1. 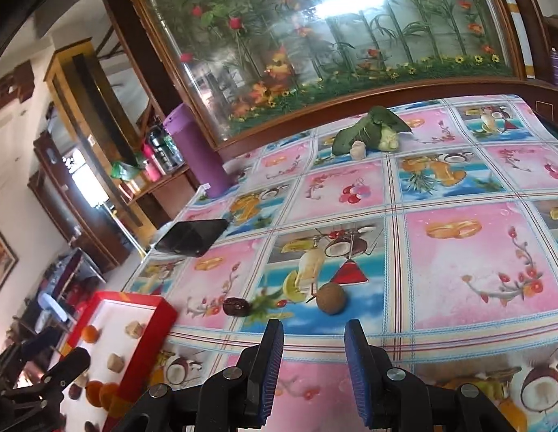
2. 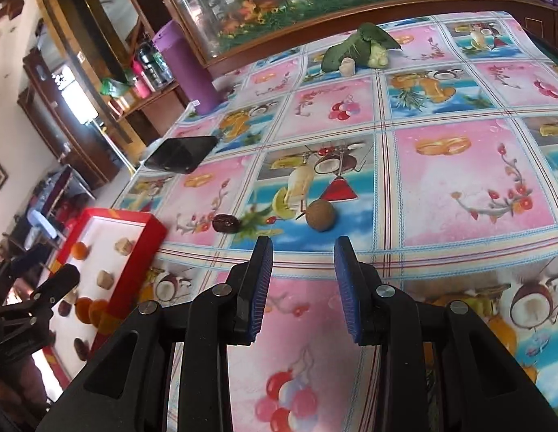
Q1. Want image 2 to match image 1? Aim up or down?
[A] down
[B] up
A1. B

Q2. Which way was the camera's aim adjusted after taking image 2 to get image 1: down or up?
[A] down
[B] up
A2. B

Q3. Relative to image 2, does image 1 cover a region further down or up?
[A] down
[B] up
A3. B

